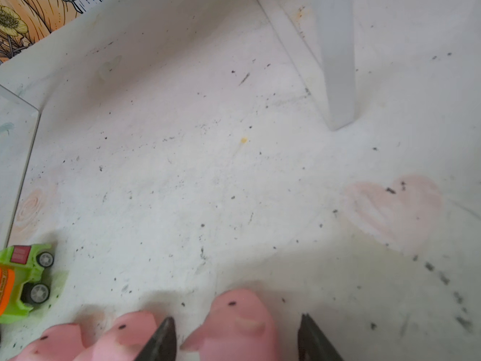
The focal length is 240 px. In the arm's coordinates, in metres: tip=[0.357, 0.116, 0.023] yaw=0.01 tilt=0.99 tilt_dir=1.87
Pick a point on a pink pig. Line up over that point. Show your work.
Pink pig: at (234, 340)
Going straight down, the gripper lands at: (233, 330)
Error right in the picture ≈ 0.005 m
Error up in the picture ≈ -0.002 m
Picture right, in the arm's axes = (cos(yaw), sin(yaw)) = (cos(0.01), sin(0.01)) = (1.000, 0.010)
Picture up, in the arm's axes = (-sin(yaw), cos(yaw)) = (-0.010, 1.000)
Move = error right × picture right + error up × picture up = 0.005 × (1.000, 0.010) + (-0.002) × (-0.010, 1.000) = (0.005, -0.002) m
New position = tip + move = (0.357, 0.116) + (0.005, -0.002) = (0.362, 0.114) m
Length of the move = √(0.005² + (-0.002)²) = 0.005 m
Lined up already (within 0.02 m)? 0.005 < 0.02, so yes
